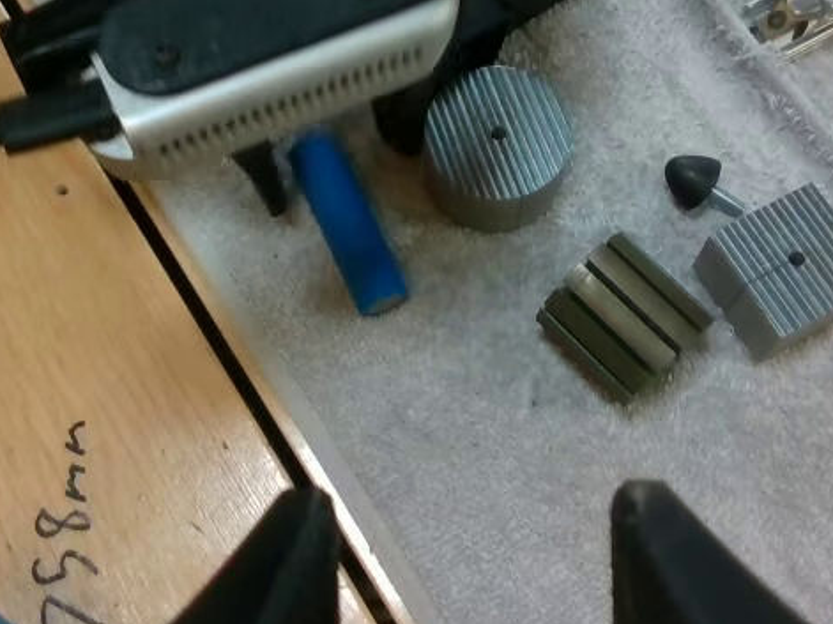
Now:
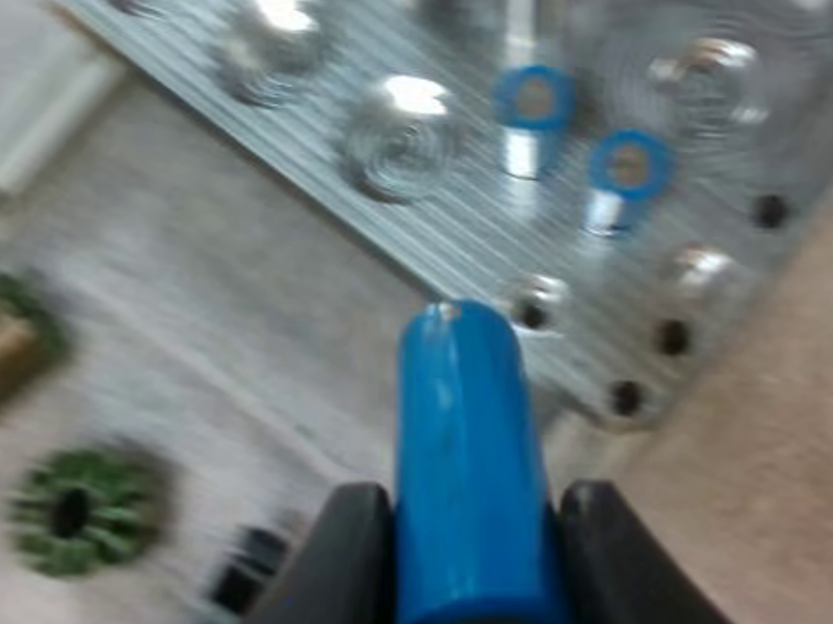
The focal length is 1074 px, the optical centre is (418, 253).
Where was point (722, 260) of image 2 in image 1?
out of view
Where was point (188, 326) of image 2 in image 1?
out of view
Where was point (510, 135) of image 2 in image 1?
out of view
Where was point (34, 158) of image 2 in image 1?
out of view
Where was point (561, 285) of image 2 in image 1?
out of view
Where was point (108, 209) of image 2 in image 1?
out of view
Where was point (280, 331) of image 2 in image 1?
out of view
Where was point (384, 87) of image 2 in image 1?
out of view
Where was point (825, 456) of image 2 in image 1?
out of view
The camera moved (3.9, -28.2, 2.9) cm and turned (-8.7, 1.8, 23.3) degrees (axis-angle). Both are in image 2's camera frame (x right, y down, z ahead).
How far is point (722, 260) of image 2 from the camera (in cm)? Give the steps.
Same point in image 1: out of view, so can't triangulate
Depth ≈ 30.7 cm
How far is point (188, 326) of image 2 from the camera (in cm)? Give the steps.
Same point in image 1: out of view, so can't triangulate
Depth ≈ 37.2 cm
